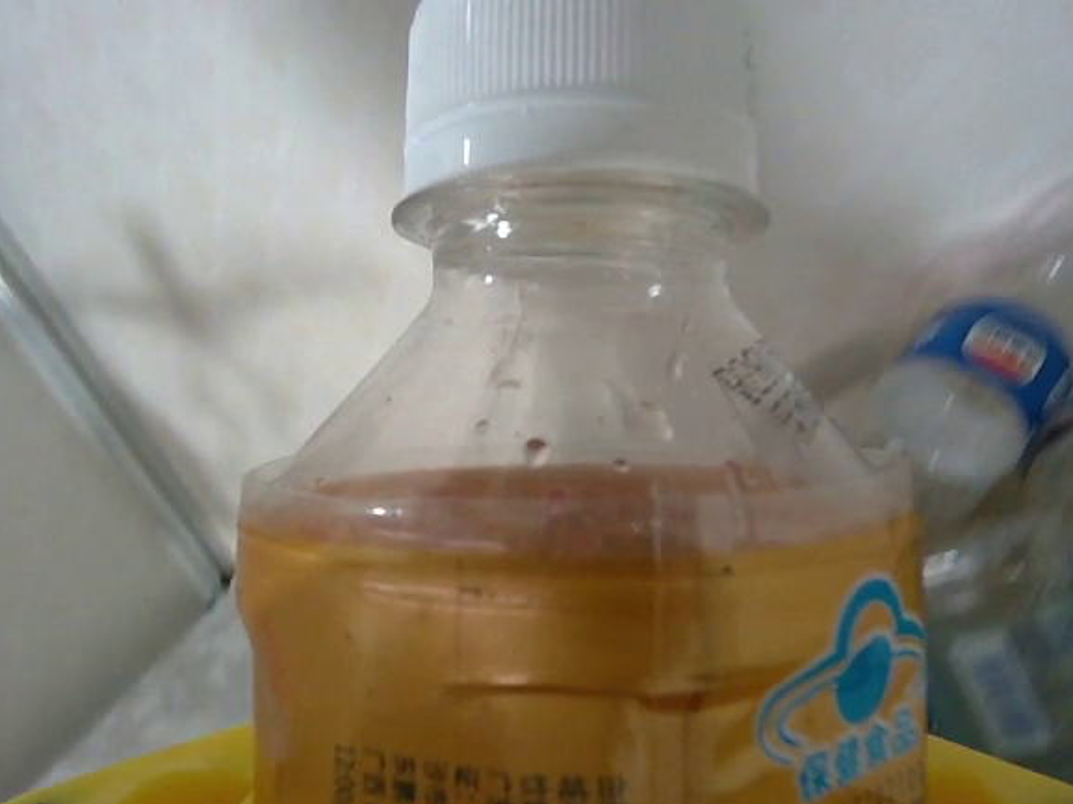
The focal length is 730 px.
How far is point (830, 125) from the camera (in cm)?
31.0
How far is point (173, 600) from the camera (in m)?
0.852
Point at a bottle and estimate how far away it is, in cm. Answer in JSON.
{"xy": [968, 394], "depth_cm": 25.1}
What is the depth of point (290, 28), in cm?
38.9
